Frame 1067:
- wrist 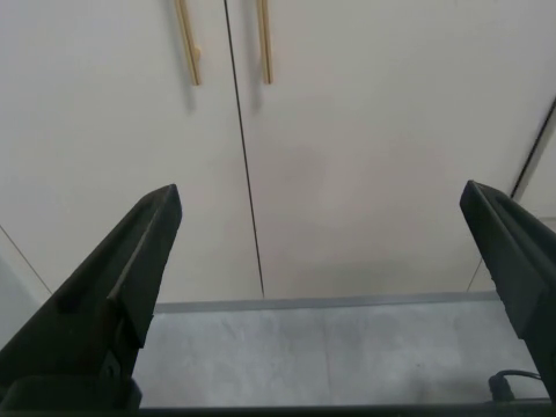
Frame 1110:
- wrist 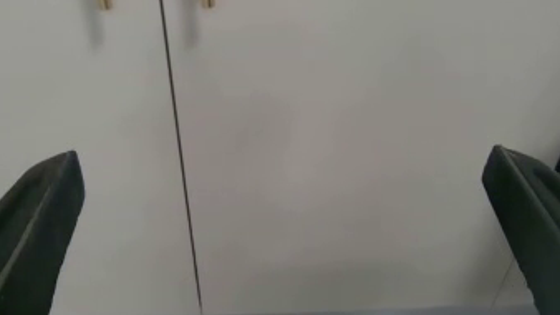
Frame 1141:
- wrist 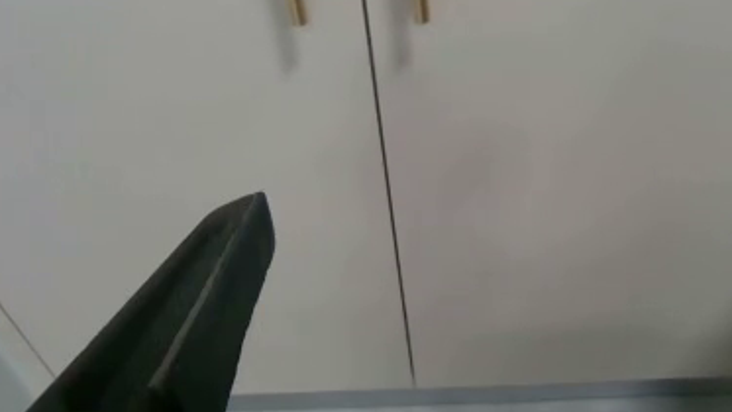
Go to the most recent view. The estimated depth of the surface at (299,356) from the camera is 655mm.
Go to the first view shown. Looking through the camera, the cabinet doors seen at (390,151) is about 484mm away.
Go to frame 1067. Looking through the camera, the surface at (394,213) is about 556mm away.
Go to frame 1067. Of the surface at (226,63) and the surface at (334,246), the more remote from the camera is the surface at (334,246).
